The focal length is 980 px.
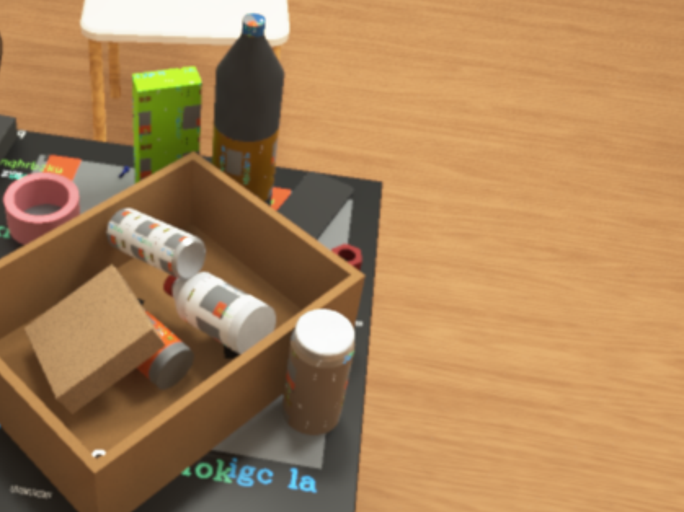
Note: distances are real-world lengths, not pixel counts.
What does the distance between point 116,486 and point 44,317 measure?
257 millimetres

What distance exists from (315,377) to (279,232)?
23.2 cm

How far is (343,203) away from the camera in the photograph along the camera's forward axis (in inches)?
56.02

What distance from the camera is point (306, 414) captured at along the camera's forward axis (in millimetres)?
1113

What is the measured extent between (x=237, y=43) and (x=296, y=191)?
290 millimetres

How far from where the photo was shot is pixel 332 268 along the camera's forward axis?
46.71 inches

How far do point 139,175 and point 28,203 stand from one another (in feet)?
0.533

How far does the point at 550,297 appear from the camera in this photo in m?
2.247

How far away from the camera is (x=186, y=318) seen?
1.159 m

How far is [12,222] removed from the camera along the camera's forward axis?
127.7 cm

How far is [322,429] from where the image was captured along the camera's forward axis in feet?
3.721

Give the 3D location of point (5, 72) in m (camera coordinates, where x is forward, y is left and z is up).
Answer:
(2.591, 0.917, 0.503)

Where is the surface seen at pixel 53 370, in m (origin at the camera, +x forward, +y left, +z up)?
(1.083, 0.325, -0.131)

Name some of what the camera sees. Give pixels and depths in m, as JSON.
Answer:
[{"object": "box", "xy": [165, 118], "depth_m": 1.291}, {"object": "jar", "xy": [317, 372], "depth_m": 1.057}, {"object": "bottle", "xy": [248, 110], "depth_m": 1.226}]

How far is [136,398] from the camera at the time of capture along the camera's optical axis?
3.747 ft
